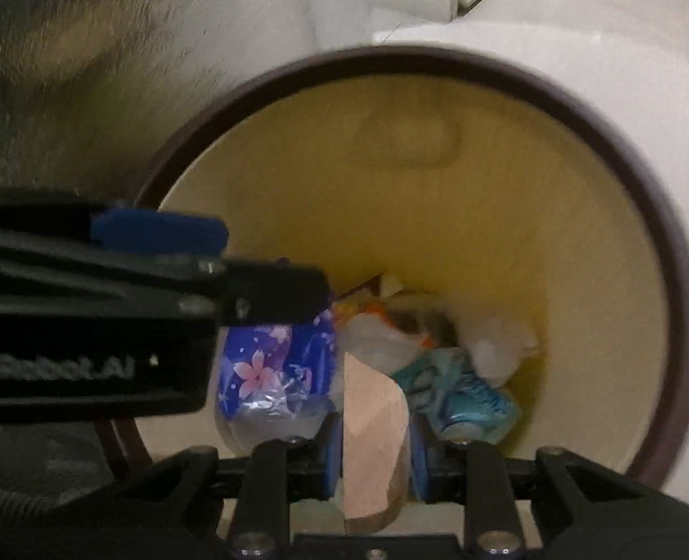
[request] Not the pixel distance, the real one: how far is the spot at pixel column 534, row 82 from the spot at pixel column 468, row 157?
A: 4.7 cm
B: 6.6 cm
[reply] B
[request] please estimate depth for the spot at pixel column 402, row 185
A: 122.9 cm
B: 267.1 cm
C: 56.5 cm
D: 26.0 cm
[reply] D
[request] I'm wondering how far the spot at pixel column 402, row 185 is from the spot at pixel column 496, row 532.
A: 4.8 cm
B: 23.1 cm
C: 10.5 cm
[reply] B
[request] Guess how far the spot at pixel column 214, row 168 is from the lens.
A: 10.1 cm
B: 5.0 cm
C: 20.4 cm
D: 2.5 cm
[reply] C
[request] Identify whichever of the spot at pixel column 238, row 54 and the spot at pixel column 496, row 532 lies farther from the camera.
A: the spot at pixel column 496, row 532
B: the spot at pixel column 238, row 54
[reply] B
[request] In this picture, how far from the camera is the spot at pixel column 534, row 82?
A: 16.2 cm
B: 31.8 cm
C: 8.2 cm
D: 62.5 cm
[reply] A
